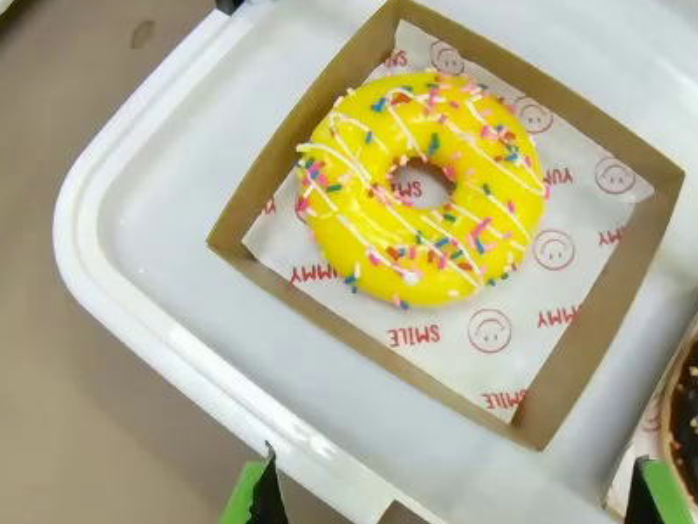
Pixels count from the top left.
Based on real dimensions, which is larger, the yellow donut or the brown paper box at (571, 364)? The brown paper box.
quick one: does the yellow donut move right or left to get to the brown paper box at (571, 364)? Right.
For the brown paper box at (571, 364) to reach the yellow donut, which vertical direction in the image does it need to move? Up.
